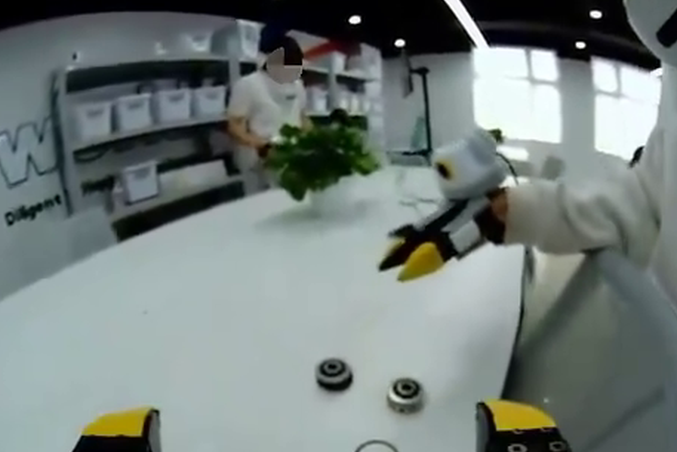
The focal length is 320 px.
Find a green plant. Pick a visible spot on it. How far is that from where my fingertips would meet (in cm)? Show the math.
Where the fingertips would meet: at (323, 413), depth ≈ 11.6 cm
Green plant: at (311, 159), depth ≈ 88.6 cm
Ahead = object depth − fingertip depth = 88.6 − 11.6 = 77.0 cm
Right of the fingertips ≈ -1.2 cm
Down from the fingertips ≈ -36.7 cm
Distance = √(ahead² + right² + down²) = √(77.0² + (-1.2)² + (-36.7)²) = 85.3 cm
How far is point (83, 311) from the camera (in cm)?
55.6
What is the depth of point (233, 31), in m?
2.139
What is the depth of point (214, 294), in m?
0.592
